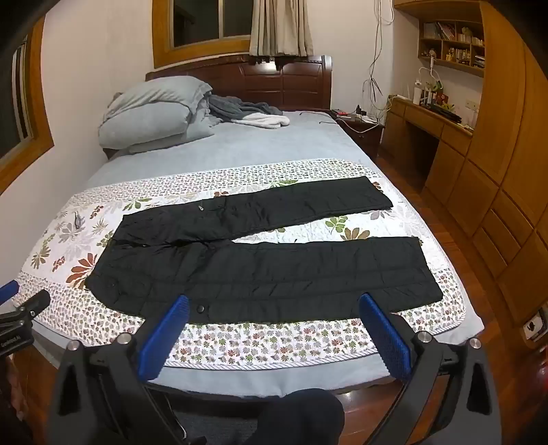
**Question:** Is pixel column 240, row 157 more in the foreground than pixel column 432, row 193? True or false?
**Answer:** True.

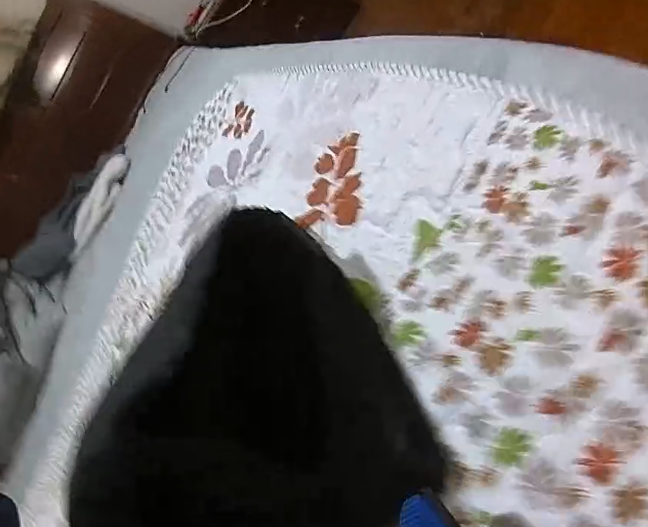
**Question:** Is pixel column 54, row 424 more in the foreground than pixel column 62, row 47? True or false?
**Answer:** True.

